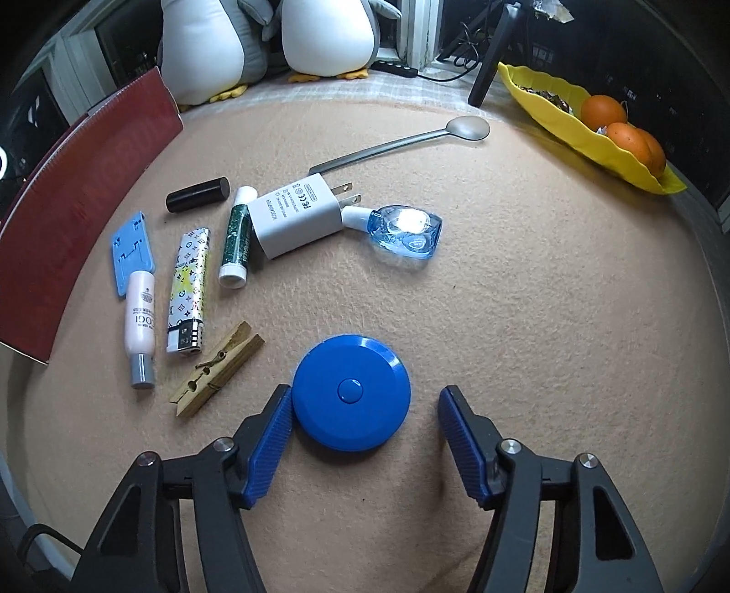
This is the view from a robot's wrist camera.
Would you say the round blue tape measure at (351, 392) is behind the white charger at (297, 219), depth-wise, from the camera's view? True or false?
False.
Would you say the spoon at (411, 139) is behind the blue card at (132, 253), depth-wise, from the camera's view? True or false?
True.
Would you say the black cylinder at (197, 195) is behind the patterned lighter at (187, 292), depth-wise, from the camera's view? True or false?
True.
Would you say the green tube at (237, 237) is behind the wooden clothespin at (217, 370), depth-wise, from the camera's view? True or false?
True.
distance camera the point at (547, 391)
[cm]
12.1 cm.
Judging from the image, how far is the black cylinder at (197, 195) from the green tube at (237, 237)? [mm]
70 mm.
